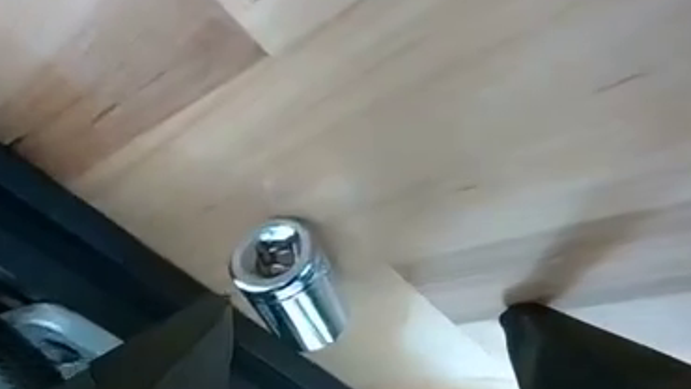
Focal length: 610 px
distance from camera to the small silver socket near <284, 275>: 94 mm
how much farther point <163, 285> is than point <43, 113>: 26 mm
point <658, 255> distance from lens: 80 mm
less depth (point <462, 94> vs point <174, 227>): point <462, 94>
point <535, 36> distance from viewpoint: 60 mm
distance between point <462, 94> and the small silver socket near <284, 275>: 42 mm
